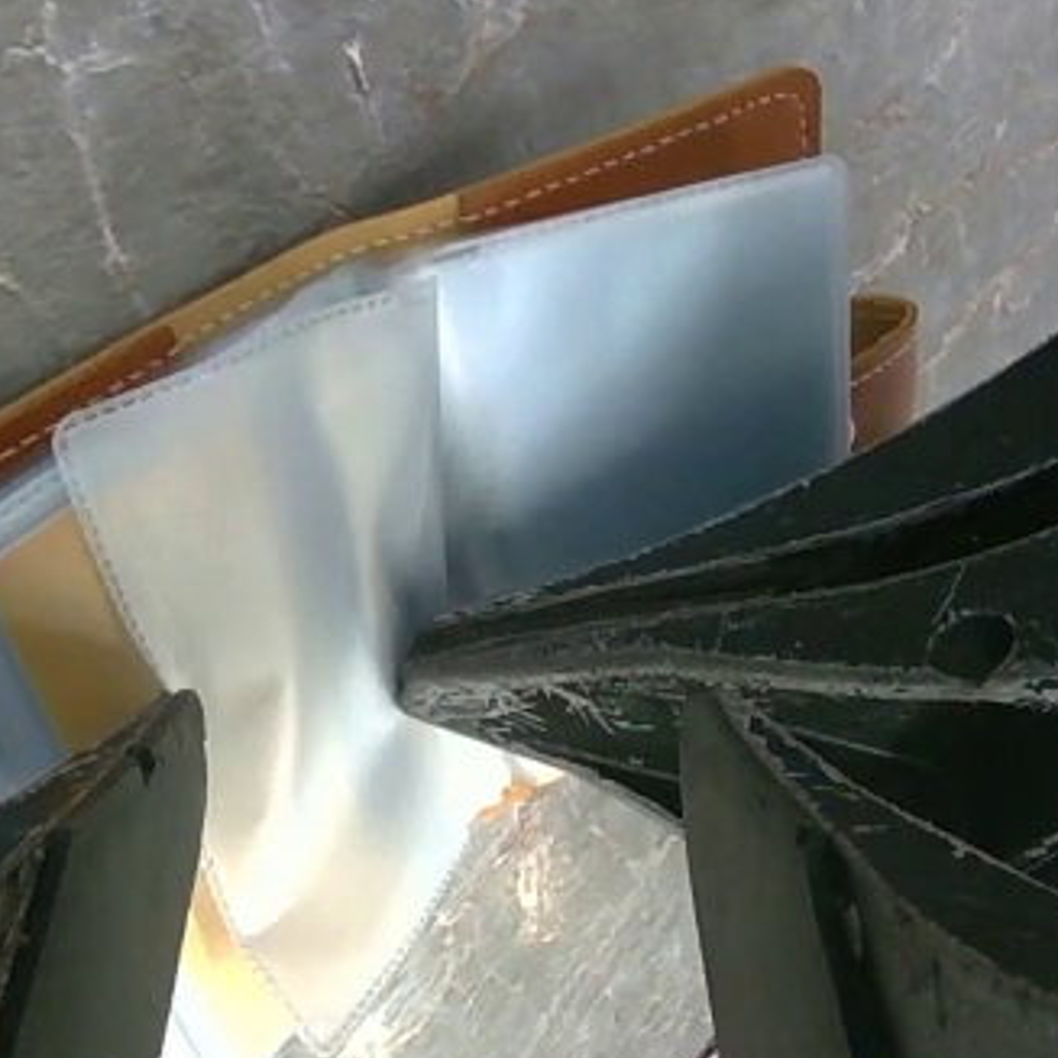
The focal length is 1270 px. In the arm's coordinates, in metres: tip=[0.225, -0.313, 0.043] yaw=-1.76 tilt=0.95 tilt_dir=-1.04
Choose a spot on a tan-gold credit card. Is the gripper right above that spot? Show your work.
Tan-gold credit card: pixel (72, 635)
Going straight down, the gripper lands at: (310, 680)
Offset right in the picture: about -0.031 m
Offset up in the picture: about 0.014 m
Picture right, in the arm's axes = (cos(yaw), sin(yaw)) = (cos(-1.76), sin(-1.76)) = (-0.188, -0.982)
Picture up, in the arm's axes = (-sin(yaw), cos(yaw)) = (0.982, -0.188)
Move = offset right * picture right + offset up * picture up = -0.031 * (-0.188, -0.982) + 0.014 * (0.982, -0.188) = (0.020, 0.028) m
Goal = tip + move = (0.225, -0.313) + (0.020, 0.028) = (0.245, -0.285) m
Distance to move = sqrt(0.020^2 + 0.028^2) = 0.034 m
Lined up (within 0.02 m)? 0.034 >= 0.02, so no
